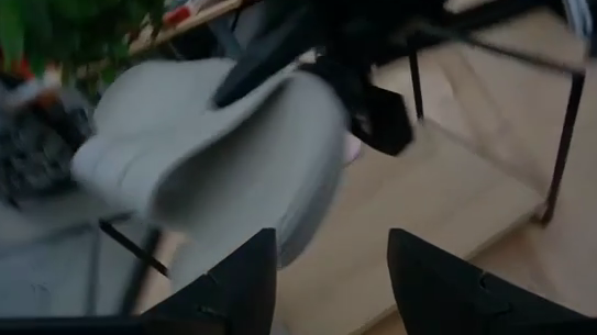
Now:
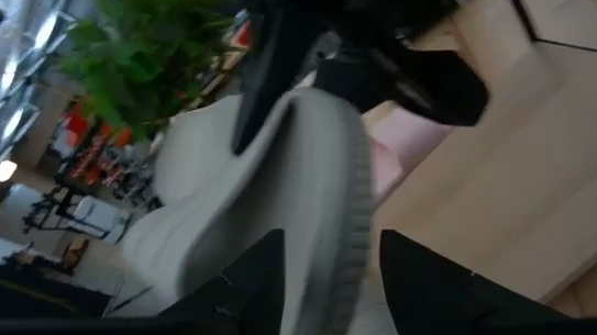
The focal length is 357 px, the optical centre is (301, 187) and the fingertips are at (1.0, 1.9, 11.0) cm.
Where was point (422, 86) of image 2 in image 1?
[368, 113]
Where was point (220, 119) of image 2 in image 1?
[195, 76]
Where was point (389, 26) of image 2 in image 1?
[366, 58]
